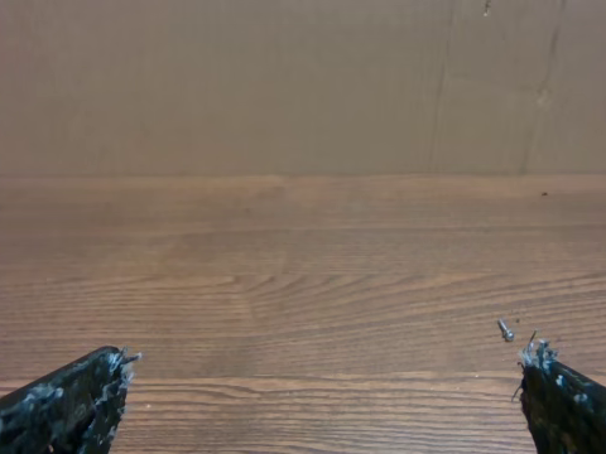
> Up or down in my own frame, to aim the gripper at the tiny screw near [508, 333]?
down
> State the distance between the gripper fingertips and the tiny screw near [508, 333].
28.6 cm
